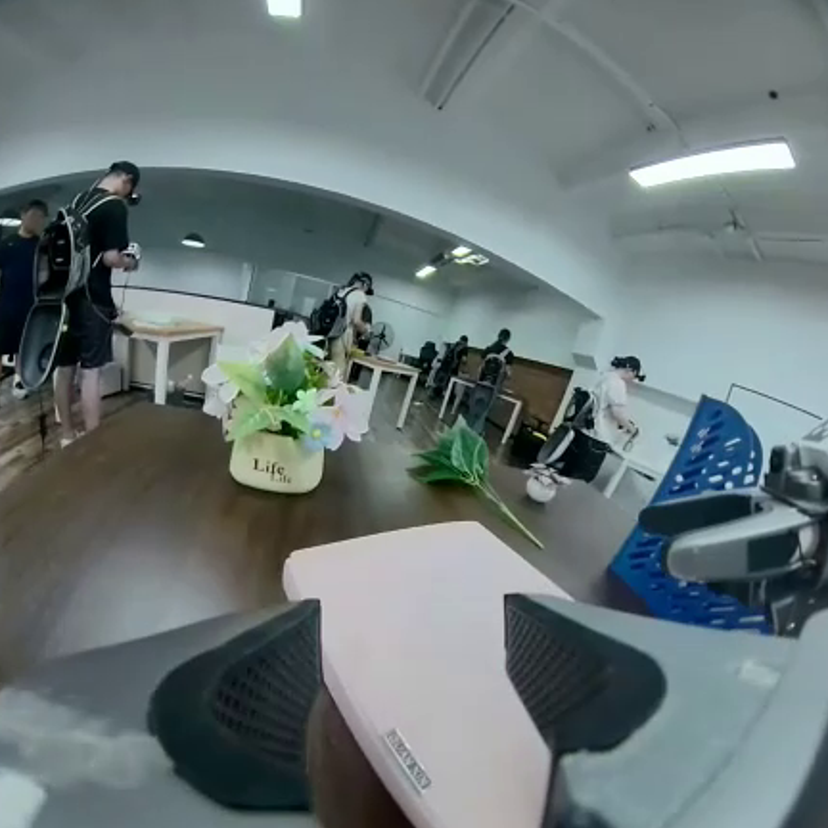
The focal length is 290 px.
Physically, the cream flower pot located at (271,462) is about 12 cm in length.
